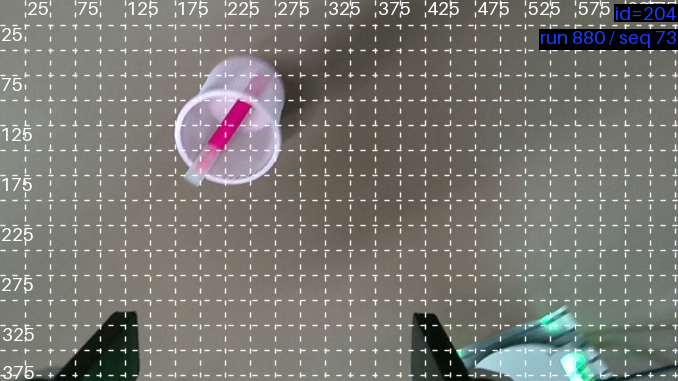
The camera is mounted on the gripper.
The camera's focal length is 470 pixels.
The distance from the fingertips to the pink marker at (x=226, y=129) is 255 millimeters.
